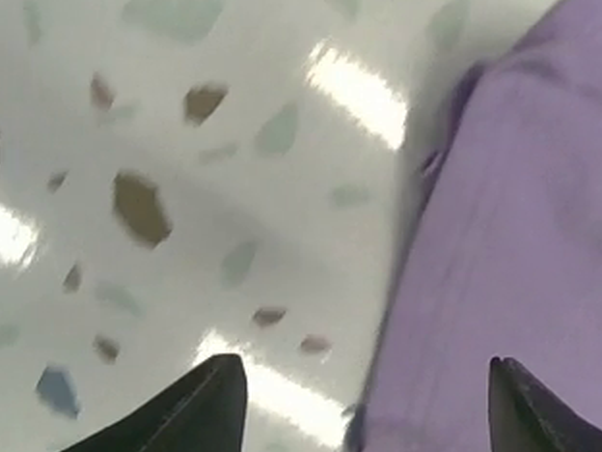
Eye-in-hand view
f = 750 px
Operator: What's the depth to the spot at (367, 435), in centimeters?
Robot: About 23.3cm.
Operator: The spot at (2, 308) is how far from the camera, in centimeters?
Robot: 21.0cm from the camera.
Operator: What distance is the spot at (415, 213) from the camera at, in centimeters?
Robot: About 22.1cm from the camera.
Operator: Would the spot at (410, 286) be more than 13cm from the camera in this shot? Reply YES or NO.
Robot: YES.
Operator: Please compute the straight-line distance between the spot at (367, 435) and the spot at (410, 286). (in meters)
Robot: Roughly 0.049m in a straight line.
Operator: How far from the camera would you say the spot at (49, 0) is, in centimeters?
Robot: Its depth is about 19.7cm.
